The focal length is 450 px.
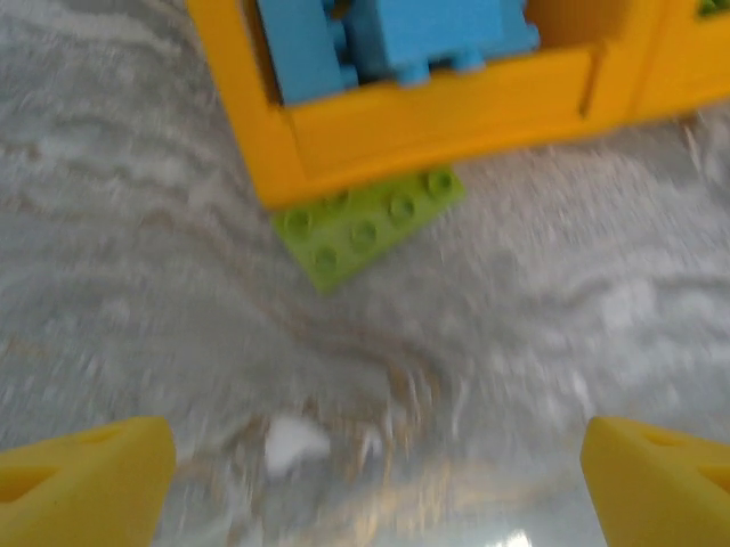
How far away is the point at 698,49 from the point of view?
134 millimetres

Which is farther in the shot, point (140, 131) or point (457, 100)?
point (140, 131)

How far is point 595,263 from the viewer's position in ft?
0.554

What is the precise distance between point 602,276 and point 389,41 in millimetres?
117

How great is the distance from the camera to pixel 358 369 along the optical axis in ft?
0.515

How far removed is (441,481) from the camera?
15.4cm

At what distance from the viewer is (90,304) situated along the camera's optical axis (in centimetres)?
15.3

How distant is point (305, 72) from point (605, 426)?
121 millimetres

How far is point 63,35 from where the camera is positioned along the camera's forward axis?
16.5 cm

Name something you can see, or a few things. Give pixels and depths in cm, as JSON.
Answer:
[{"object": "orange container", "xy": [434, 114], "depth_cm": 12.9}, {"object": "lime green lego", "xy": [365, 222], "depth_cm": 15.4}]

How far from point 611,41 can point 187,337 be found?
162 millimetres

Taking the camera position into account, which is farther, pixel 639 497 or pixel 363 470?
pixel 363 470

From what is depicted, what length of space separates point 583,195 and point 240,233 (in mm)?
131

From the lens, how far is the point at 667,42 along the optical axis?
12.7 cm

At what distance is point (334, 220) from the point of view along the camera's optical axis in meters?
0.153

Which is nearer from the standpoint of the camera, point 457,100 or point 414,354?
point 457,100

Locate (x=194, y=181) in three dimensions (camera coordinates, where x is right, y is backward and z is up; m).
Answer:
(-0.064, -0.161, 0.033)

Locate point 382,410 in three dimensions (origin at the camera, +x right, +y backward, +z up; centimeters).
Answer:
(0.4, -15.6, -4.8)
